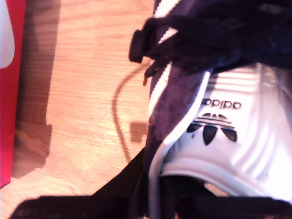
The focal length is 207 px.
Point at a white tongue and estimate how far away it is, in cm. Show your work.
Location: (228, 137)
Edge pixels: (226, 191), (237, 68)
Size in the image = sqrt((237 - 226)**2 + (191 - 68)**2) = 123 px
Real size ~ 4.8 cm
Depth = focal length * real size / size in the image = 207 * 4.8 / 123 = 8.1 cm
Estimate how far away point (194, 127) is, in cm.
8.6
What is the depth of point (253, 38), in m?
0.076
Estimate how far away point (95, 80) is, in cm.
17.9
